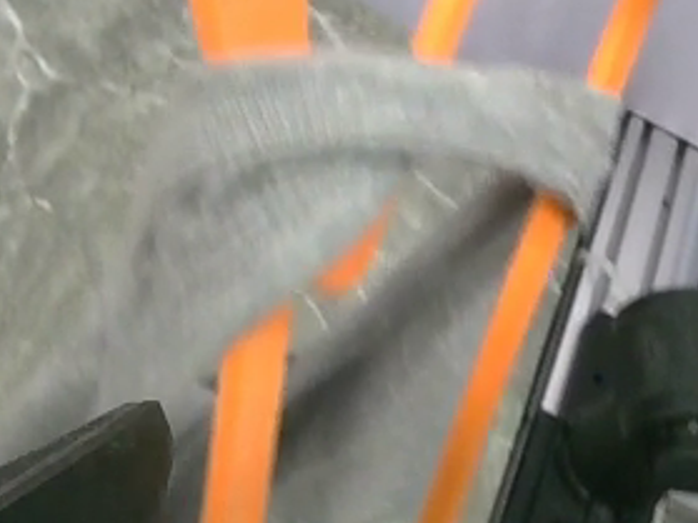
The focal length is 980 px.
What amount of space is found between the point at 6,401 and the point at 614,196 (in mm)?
405

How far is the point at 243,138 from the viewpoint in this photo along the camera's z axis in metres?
0.15

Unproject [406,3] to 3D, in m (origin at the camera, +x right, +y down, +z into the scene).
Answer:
(0.042, -0.183, 0.709)

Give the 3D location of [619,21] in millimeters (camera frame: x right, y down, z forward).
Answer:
(62, -55, 222)

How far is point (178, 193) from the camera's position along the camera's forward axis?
0.501 feet

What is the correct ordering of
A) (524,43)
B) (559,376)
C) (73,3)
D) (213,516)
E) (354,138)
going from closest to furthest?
(354,138) < (213,516) < (559,376) < (73,3) < (524,43)

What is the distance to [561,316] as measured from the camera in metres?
0.59

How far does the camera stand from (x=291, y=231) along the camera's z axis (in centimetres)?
15.4

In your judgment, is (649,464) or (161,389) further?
(649,464)

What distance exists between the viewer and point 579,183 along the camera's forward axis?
0.20 meters

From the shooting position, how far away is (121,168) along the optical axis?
559mm

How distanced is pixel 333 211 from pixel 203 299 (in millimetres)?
25

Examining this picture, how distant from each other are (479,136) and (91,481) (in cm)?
8.6

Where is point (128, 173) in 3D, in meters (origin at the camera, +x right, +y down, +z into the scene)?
(-0.118, -0.047, 0.559)

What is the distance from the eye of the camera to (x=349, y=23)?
2.226ft

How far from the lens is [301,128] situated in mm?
148

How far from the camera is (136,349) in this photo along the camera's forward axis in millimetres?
169

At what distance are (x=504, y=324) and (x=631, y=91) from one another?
0.53m

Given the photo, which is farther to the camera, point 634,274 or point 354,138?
point 634,274

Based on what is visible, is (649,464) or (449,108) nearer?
(449,108)

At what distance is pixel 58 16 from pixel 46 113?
2.93 inches

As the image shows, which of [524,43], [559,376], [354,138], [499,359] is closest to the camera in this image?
[354,138]

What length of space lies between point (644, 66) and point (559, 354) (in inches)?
9.30
